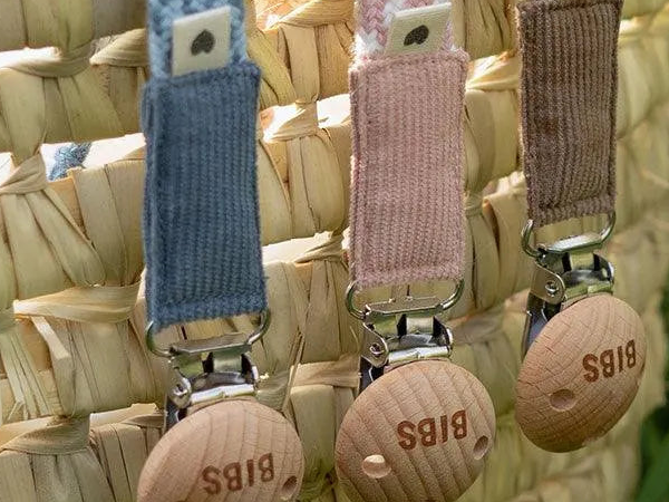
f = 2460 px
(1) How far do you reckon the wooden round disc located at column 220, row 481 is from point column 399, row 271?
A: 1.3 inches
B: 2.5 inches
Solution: B
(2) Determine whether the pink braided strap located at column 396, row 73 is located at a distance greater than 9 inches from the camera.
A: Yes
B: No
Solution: A
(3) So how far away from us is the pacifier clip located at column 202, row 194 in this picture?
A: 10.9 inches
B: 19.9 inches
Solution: B
